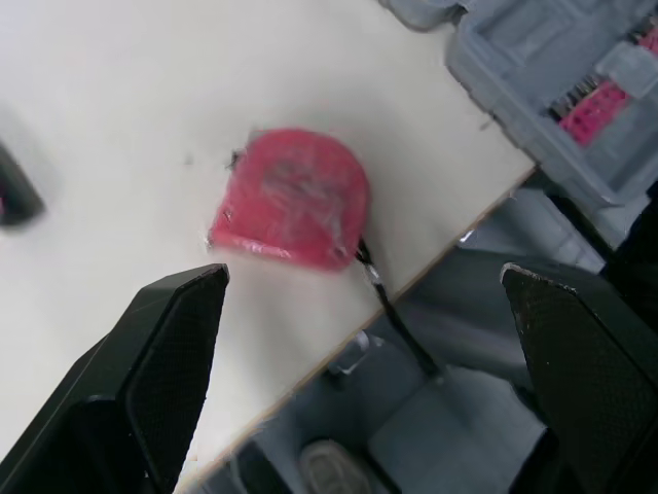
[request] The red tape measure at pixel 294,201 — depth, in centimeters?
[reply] 16.2 cm
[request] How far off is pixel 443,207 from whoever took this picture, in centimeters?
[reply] 19.1 cm
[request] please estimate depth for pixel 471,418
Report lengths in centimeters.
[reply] 83.2 cm
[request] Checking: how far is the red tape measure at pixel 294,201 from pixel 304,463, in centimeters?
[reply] 65.2 cm
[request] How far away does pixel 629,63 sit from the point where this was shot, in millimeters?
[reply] 210 mm
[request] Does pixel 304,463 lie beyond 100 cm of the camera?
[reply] No
